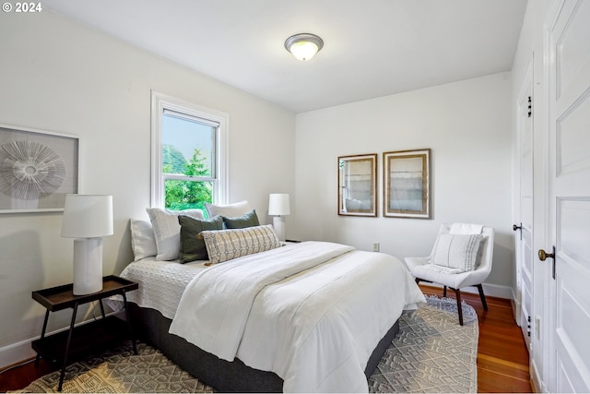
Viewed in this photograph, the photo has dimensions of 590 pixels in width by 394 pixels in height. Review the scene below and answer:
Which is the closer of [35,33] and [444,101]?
[35,33]

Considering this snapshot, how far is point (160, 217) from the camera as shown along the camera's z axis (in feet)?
8.27

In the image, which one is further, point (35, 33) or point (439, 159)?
point (439, 159)

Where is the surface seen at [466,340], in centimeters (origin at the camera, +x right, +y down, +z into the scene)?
(140, 116, 227)

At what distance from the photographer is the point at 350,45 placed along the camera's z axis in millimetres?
2641

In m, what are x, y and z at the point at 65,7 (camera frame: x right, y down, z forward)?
(-1.74, -1.44, 2.13)

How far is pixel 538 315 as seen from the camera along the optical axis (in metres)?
1.64

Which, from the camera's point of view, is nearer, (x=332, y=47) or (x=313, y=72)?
(x=332, y=47)

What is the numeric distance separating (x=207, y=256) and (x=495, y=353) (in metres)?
2.38

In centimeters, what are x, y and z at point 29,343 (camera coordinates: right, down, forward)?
(-194, 107, 204)

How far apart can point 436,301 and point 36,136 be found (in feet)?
13.0

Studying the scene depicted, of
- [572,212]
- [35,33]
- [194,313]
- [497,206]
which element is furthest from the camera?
[497,206]

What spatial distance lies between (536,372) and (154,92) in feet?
12.2

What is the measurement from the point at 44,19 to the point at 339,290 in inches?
114

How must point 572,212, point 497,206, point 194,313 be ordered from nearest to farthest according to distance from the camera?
1. point 572,212
2. point 194,313
3. point 497,206

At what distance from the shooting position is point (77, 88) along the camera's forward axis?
7.54 feet

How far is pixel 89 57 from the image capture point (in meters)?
2.36

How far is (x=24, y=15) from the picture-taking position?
6.67 feet

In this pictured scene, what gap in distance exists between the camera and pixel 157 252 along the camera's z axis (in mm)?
2510

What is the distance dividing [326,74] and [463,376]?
10.0ft

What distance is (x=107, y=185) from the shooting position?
247cm

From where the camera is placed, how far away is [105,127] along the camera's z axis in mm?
2467

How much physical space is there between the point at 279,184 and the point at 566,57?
3.60 metres
